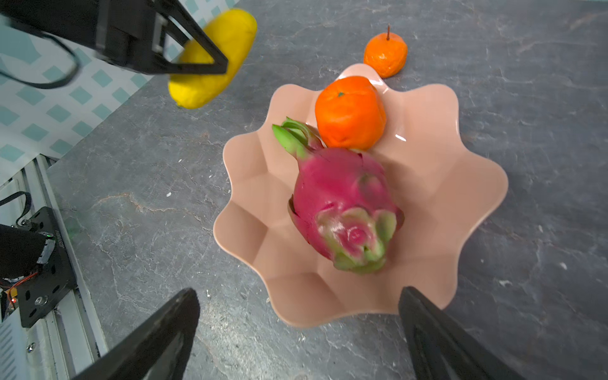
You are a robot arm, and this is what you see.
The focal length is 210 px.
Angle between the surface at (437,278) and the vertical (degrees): 40
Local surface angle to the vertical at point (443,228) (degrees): 49
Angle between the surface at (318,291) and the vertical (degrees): 39
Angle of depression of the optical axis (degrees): 60
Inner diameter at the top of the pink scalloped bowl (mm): 236
